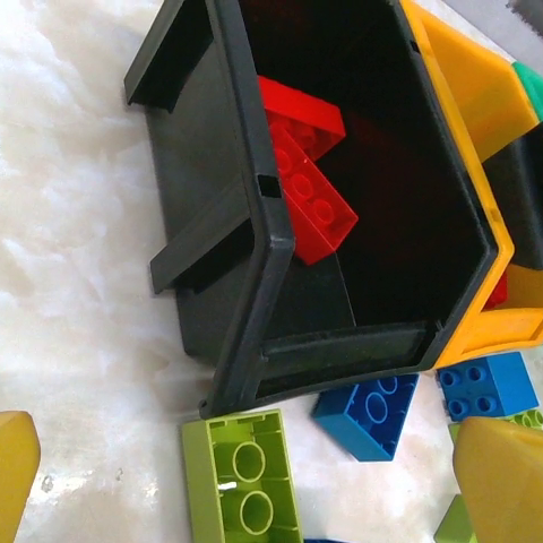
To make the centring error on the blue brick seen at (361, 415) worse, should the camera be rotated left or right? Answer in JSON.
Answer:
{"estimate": "left"}
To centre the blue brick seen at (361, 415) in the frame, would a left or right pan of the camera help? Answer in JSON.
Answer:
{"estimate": "right"}
